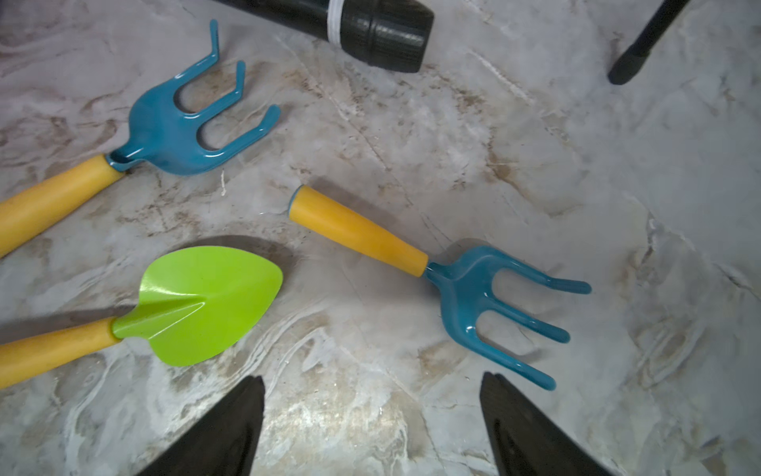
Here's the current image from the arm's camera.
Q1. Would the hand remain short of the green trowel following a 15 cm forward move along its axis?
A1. no

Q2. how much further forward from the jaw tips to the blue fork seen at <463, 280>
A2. approximately 9.7 cm

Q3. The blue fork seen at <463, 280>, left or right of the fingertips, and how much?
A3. right 6.3 cm

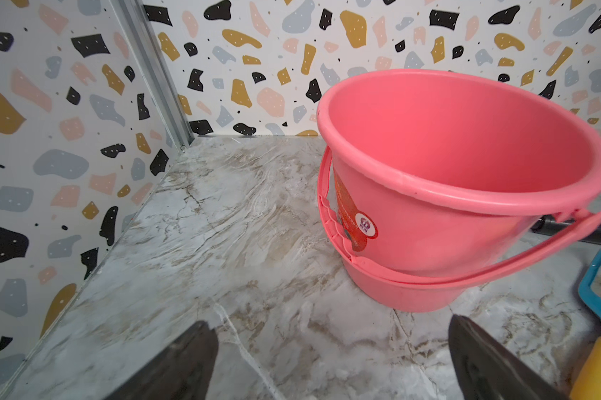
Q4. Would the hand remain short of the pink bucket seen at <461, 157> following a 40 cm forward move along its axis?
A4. no

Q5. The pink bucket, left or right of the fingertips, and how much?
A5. right 15.4 cm

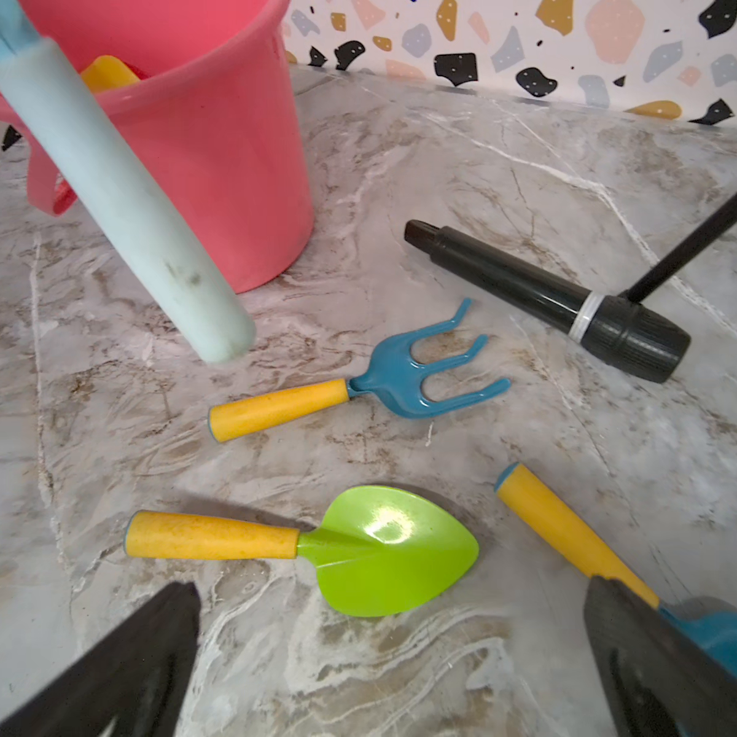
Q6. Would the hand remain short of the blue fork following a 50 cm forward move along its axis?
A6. no

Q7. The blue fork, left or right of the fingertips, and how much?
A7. left 0.4 cm

